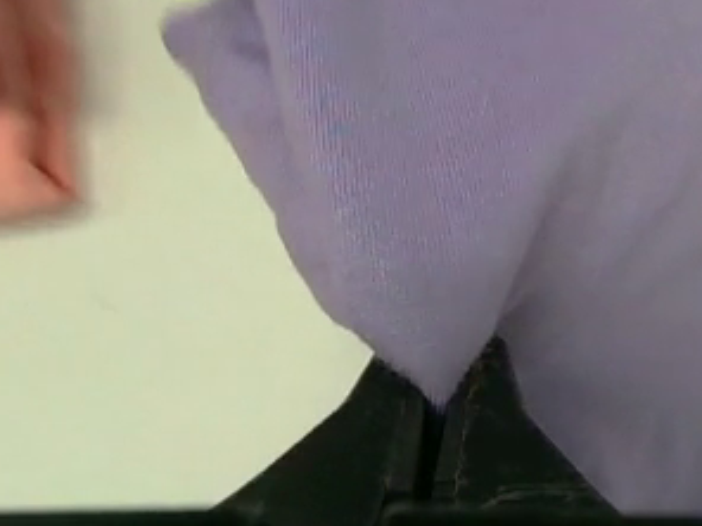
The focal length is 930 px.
Q: distance from camera to the spot at pixel column 8, row 484?
[A] 19.0 centimeters
[B] 68.4 centimeters
[C] 129.6 centimeters
[D] 36.1 centimeters
A: [D] 36.1 centimeters
Q: distance from camera to the spot at pixel column 243, row 321?
[A] 32.5 centimeters
[B] 68.0 centimeters
[C] 15.6 centimeters
[D] 7.5 centimeters
A: [A] 32.5 centimeters
Q: distance from camera to the spot at pixel column 347, row 174?
[A] 7.8 centimeters
[B] 12.9 centimeters
A: [B] 12.9 centimeters
Q: distance from camera to the spot at pixel column 39, row 122?
[A] 51.9 centimeters
[B] 22.1 centimeters
[C] 33.9 centimeters
A: [C] 33.9 centimeters
